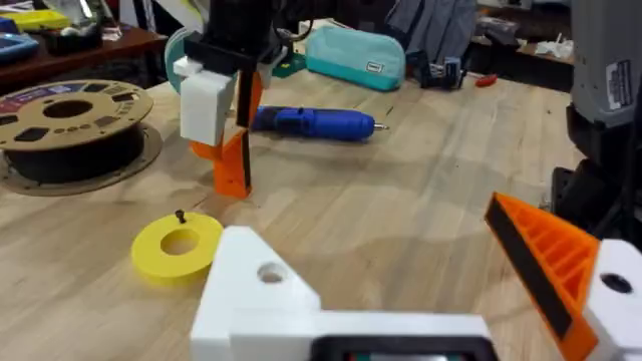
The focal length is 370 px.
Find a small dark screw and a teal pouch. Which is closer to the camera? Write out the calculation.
Small dark screw: at (179, 212), depth ≈ 37.9 cm
Teal pouch: at (359, 56), depth ≈ 75.8 cm
Comparison: 37.9 < 75.8
Answer: small dark screw
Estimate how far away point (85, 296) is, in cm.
32.3
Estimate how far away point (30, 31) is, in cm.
121.9
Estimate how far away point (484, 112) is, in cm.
70.2
